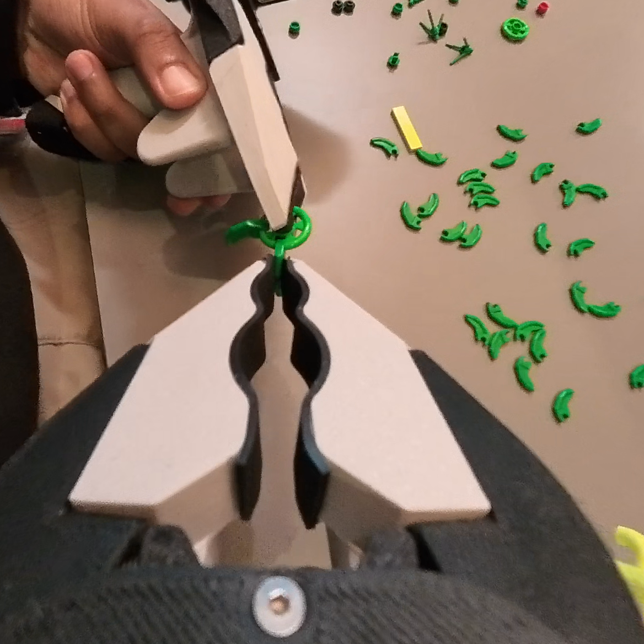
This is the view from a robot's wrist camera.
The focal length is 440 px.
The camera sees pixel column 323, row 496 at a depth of 74 mm.
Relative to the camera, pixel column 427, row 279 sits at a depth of 259 mm.
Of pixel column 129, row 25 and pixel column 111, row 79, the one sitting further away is pixel column 111, row 79.
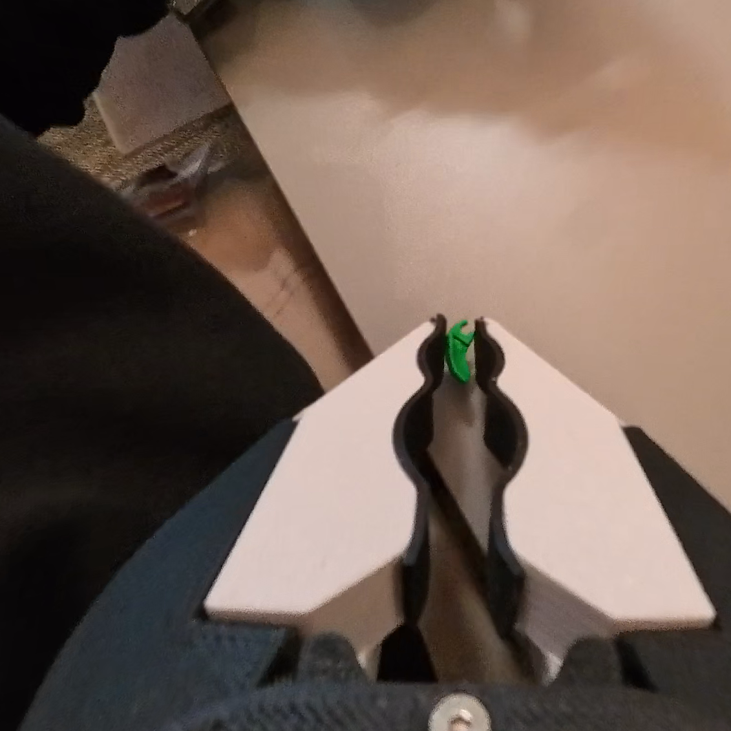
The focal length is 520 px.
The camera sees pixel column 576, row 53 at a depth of 176 mm.
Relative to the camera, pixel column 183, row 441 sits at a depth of 155 mm.
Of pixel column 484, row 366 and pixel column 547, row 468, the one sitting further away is pixel column 484, row 366.
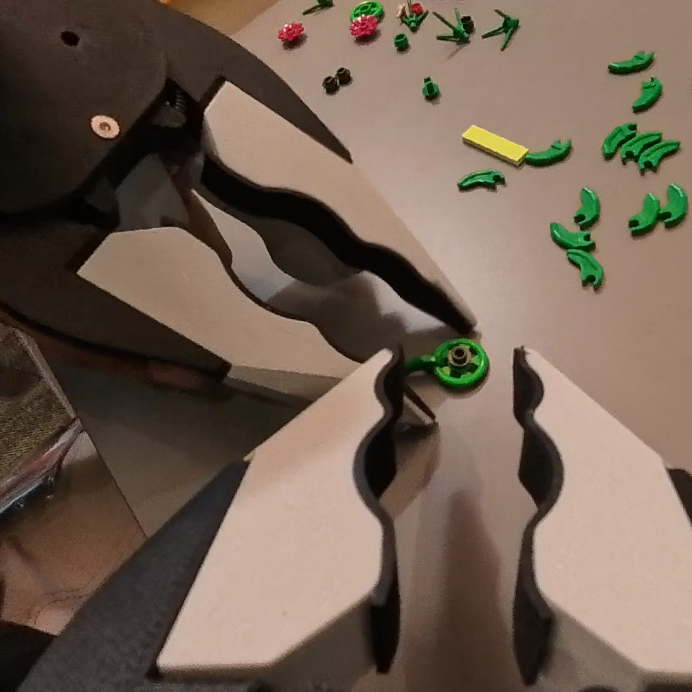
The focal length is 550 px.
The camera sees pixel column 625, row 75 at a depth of 231 mm.
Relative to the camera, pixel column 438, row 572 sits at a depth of 154 mm.
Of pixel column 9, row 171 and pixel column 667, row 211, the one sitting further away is pixel column 667, row 211.
